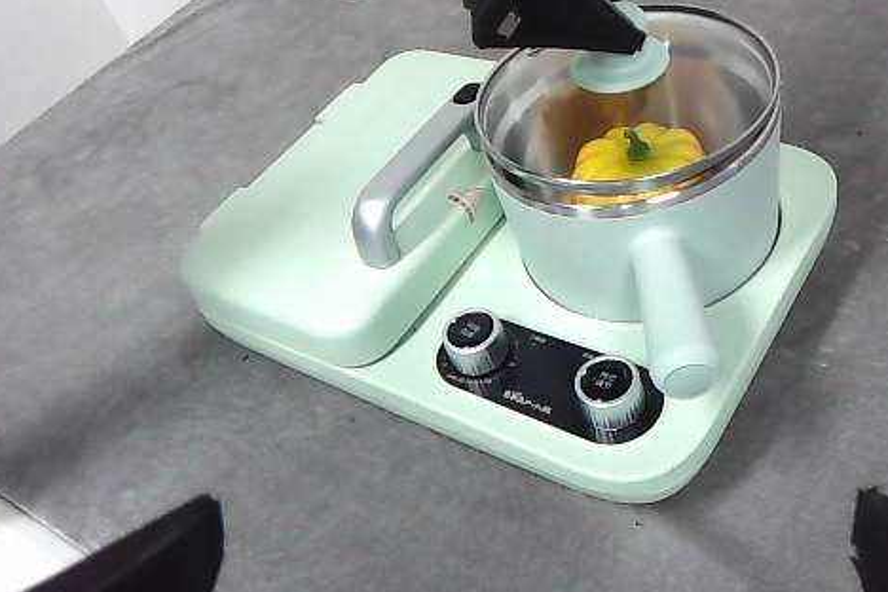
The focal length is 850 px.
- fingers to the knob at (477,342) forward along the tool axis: 318 millimetres.
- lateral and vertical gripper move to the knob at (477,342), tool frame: 32 millimetres to the left and 107 millimetres down.
